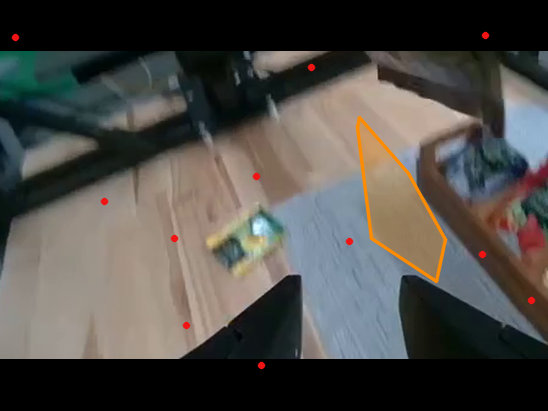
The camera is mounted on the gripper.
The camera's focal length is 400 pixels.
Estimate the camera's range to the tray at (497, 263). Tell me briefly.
31.6 centimetres or so.

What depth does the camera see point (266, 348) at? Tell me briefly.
Close to 6.4 centimetres.

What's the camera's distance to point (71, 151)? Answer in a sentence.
The camera is 68.8 centimetres from point (71, 151).

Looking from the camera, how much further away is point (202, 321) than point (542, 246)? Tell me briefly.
Roughly 9.8 centimetres farther from the camera.

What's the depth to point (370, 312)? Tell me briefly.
Around 34.8 centimetres.

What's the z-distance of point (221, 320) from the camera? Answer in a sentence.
That's 39.3 centimetres.

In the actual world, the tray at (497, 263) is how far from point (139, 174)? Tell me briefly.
Straight line: 49.3 centimetres.

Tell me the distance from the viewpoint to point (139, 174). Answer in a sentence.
I'd estimate 60.8 centimetres.

